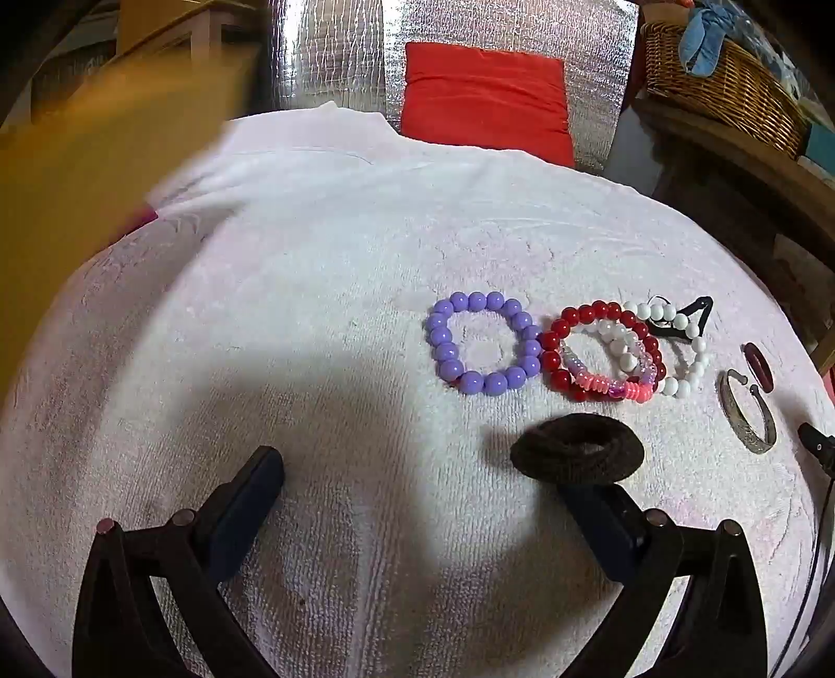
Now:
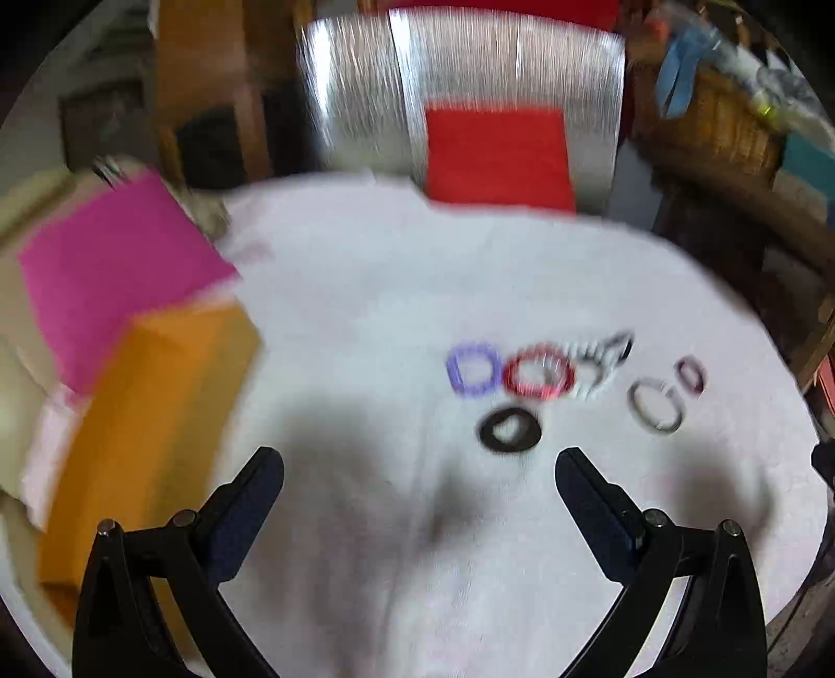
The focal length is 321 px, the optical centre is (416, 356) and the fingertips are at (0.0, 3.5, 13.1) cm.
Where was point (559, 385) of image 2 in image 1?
[645, 376]
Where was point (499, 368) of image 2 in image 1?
[530, 344]
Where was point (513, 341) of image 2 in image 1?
[539, 300]
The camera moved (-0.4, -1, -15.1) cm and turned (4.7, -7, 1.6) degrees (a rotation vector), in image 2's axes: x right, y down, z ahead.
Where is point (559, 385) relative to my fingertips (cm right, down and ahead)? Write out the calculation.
In image 1: (645, 376)
Lens distortion: too large to triangulate
Estimated depth ≈ 25.8 cm
Right of the camera ≈ 12.3 cm
Down from the camera ≈ 2.5 cm
Offset = (right, down, depth) − fingertips = (12.3, 2.5, 25.8) − (0.0, 3.5, 13.1) = (12.3, -1.0, 12.7) cm
Would closing now pinch that exact spot? no
